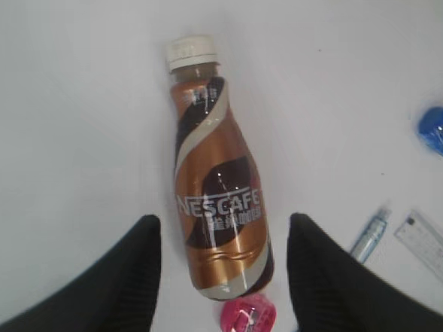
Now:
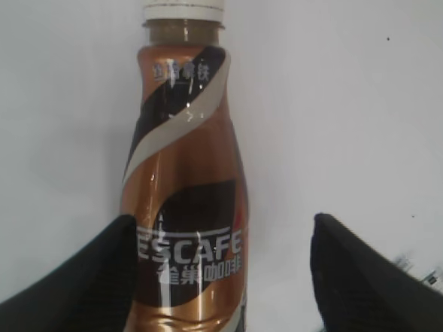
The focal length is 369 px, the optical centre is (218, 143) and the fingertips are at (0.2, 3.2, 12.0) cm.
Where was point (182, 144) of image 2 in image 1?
[208, 139]
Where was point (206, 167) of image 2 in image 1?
[226, 151]
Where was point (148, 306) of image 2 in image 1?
[205, 249]
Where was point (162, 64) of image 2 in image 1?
[187, 93]
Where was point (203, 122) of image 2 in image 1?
[219, 123]
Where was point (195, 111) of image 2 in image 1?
[213, 118]
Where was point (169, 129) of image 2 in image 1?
[198, 132]
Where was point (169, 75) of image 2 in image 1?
[193, 99]
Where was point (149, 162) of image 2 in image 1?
[190, 155]
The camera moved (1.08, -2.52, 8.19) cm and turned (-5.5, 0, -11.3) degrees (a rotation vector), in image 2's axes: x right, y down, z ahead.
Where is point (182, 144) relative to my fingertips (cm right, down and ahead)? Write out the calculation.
Same point in image 1: (208, 139)
Lens distortion: small
With the camera's turn undone = (208, 139) rotated by (5.5, 0, 11.3) degrees = (212, 102)
Shift in y = 102 − 144 = -42 px
Pixels from centre = 102 − 143 = -41 px
Depth = (focal length × move down − pixels from centre × move ahead) ÷ shift = (369 × (-2.52) − (-41) × 8.19) ÷ (-42) = (-929.88 − (-335.79)) ÷ (-42) = -594.09 ÷ (-42) = 14.1 cm
Right of the camera = (x − centre x) × depth ÷ focal length = (182 − 218) × 14.1 ÷ 369 = -1.4 cm
Down from the camera = (y − centre y) × depth ÷ focal length = (144 − 143) × 14.1 ÷ 369 = 0.0 cm
Offset = (right, down, depth) − fingertips = (-1.4, 0.0, 14.1) − (0.2, 3.2, 12.0) = (-1.6, -3.2, 2.1) cm
Between the fingers? no
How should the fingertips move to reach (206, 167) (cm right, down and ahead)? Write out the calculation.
Same point in image 1: (226, 151)
Lens distortion: small
With the camera's turn undone = (226, 151) rotated by (5.5, 0, 11.3) degrees = (228, 117)
Shift in y = 117 − 167 = -50 px
Pixels from centre = 117 − 143 = -26 px
Depth = (focal length × move down − pixels from centre × move ahead) ÷ shift = (369 × (-2.52) − (-26) × 8.19) ÷ (-50) = (-929.88 − (-212.94)) ÷ (-50) = -716.94 ÷ (-50) = 14.3 cm
Right of the camera = (x − centre x) × depth ÷ focal length = (206 − 218) × 14.3 ÷ 369 = -0.5 cm
Down from the camera = (y − centre y) × depth ÷ focal length = (167 − 143) × 14.3 ÷ 369 = 0.9 cm
Offset = (right, down, depth) − fingertips = (-0.5, 0.9, 14.3) − (0.2, 3.2, 12.0) = (-0.7, -2.3, 2.3) cm
Between the fingers? no
